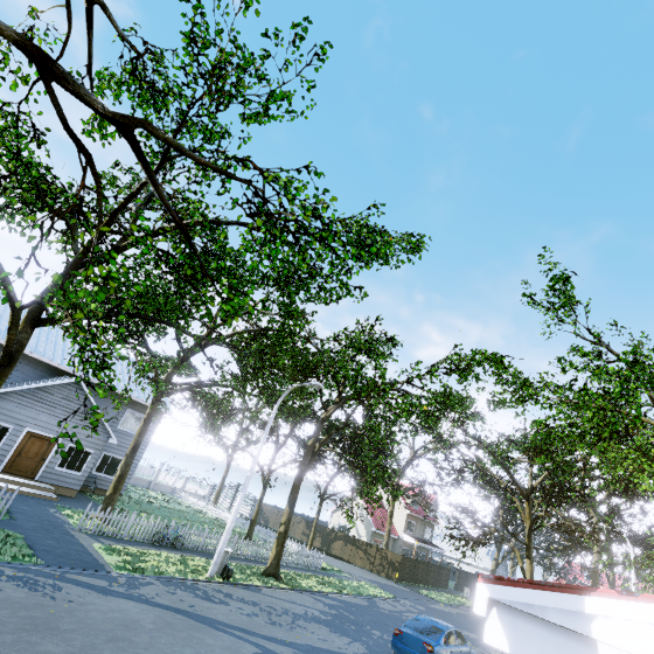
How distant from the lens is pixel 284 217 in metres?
7.51

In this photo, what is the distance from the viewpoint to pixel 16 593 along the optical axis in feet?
28.4

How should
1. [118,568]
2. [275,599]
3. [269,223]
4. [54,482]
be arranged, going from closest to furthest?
[269,223]
[118,568]
[275,599]
[54,482]

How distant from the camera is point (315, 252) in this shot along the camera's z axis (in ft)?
31.0

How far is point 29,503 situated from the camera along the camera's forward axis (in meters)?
16.3

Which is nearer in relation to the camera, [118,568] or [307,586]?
[118,568]

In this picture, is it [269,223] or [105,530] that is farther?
[105,530]

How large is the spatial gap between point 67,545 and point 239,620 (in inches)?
259

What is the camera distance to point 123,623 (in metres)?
8.84

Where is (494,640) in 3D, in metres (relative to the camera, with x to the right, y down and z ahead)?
(0.93, 1.74, 1.96)

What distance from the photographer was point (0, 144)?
27.7 feet

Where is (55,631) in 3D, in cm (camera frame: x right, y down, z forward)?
(-553, 622, 761)

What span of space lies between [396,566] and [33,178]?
121 feet

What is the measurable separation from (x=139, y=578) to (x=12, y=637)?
597 cm

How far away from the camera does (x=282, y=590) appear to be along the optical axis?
55.1ft

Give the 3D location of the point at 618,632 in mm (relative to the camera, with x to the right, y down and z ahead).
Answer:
(1410, 1476, 1690)

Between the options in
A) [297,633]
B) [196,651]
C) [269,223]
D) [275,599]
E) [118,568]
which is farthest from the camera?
[275,599]

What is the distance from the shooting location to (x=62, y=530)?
14380mm

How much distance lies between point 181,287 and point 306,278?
6138 mm

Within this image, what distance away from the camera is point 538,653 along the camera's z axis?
72.0 inches

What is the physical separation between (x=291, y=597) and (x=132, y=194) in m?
17.1

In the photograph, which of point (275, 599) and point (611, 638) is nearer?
point (611, 638)

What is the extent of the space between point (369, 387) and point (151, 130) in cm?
1170
